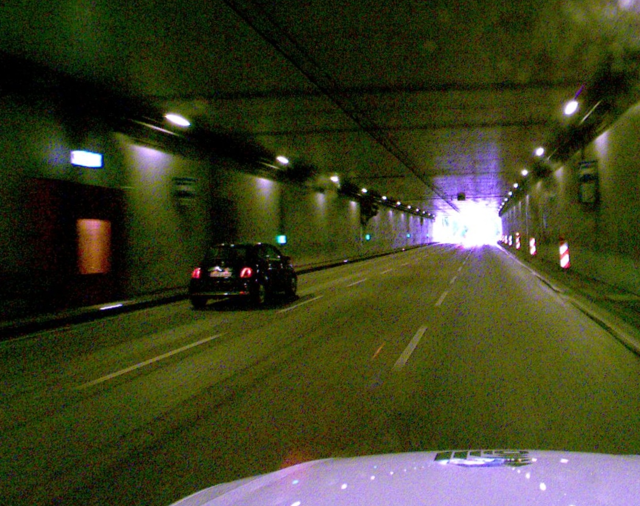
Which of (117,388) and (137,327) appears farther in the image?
(137,327)

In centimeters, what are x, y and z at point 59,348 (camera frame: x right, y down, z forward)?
(-365, 137, 998)

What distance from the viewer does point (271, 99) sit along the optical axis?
15375mm

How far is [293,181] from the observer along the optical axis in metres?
29.5

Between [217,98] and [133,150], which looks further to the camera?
[133,150]

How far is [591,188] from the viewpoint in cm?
1500

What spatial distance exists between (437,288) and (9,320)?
988 centimetres

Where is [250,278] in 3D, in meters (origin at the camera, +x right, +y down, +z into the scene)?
(-1.29, 0.51, 13.16)

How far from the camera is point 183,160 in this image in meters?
19.5

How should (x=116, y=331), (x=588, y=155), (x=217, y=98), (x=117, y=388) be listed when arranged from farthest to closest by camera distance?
(x=588, y=155) → (x=217, y=98) → (x=116, y=331) → (x=117, y=388)

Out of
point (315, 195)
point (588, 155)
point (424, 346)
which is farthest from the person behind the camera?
point (315, 195)

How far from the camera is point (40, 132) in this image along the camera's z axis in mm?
13913

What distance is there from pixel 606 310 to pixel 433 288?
6.98 metres

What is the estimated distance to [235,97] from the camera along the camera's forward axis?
1519cm

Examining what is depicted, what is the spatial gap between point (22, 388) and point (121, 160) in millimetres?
9780

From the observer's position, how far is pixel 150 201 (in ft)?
58.0

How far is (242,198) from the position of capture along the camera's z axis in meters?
23.6

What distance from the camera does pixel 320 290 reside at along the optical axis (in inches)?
699

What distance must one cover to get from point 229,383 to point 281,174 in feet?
70.1

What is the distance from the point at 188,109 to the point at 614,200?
11.4 m

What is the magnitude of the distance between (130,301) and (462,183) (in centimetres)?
2842

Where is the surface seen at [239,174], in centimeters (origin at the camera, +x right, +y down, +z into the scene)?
(-274, -298, 2340)

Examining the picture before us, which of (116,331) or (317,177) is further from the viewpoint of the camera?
(317,177)
